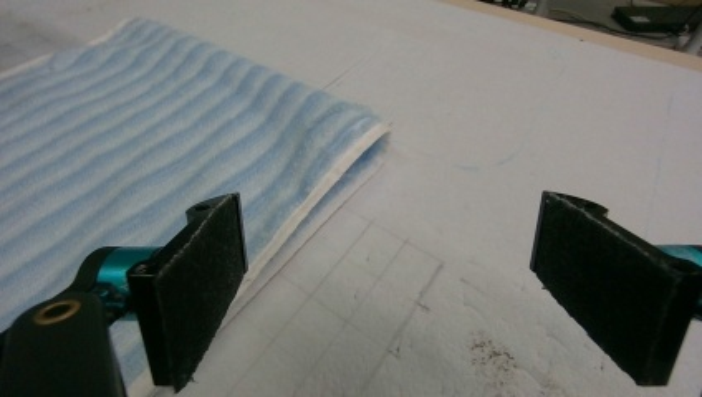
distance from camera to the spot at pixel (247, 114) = 235 millimetres.
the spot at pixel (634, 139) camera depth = 219 millimetres.
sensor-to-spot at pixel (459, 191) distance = 193 millimetres.
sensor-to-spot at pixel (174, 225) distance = 177 millimetres.
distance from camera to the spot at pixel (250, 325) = 147 millimetres.
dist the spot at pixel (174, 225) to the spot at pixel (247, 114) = 92 millimetres.
